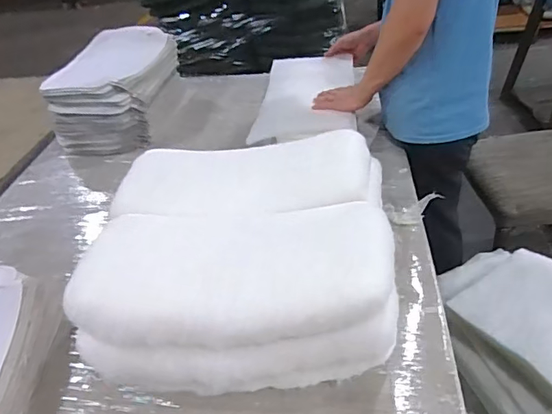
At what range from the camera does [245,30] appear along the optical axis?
7.951ft

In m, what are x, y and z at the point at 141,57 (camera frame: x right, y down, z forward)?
(-0.393, -0.438, 1.432)

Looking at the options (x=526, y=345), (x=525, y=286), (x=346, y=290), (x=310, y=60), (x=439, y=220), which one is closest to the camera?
(x=346, y=290)

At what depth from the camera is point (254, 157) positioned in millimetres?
877

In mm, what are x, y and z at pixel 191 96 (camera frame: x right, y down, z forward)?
(-272, -358, 1579)

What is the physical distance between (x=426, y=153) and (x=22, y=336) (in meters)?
0.926

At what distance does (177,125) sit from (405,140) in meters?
0.664

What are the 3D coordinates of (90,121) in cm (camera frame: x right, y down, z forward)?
(-48.5, -22.3, 128.4)

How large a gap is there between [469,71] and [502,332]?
22.14 inches

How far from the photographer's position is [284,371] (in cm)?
67.1

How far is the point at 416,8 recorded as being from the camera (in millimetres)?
969

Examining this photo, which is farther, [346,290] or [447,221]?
[447,221]

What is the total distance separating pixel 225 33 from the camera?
2435 millimetres

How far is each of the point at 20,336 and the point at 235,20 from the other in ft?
6.492

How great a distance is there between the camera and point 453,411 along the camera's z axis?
65.7 cm

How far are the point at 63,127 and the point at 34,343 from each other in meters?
0.716

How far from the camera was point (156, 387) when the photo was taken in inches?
26.32

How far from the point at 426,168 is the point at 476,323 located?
0.383 m

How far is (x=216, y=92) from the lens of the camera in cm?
159.0

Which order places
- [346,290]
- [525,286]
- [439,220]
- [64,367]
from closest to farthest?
[346,290]
[64,367]
[525,286]
[439,220]

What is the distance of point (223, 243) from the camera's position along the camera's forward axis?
0.705 metres

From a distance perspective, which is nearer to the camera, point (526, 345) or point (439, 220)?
point (526, 345)
